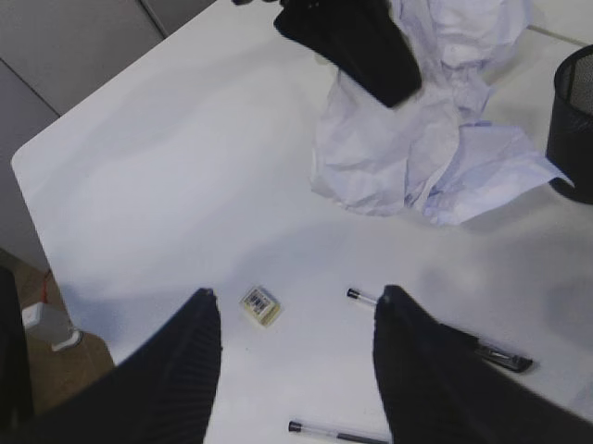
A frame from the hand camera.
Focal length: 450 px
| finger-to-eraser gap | 0.321 metres |
